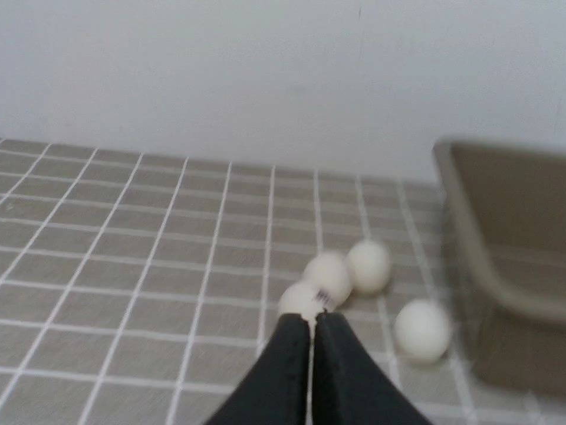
So how far away from us is the point at (268,166) in this picture?
A: 27.7cm B: 12.9cm C: 6.0cm D: 59.6cm
D
At what distance from the camera does the point at (344,189) appear?
A: 38.8cm B: 128.6cm C: 57.8cm D: 86.2cm
C
distance from the point at (268,166) to the point at (515,236)?
A: 39.9cm B: 26.8cm
B
Checking: how far is the point at (223,258) from my camera right now?
A: 95.2cm B: 43.8cm C: 64.6cm
B
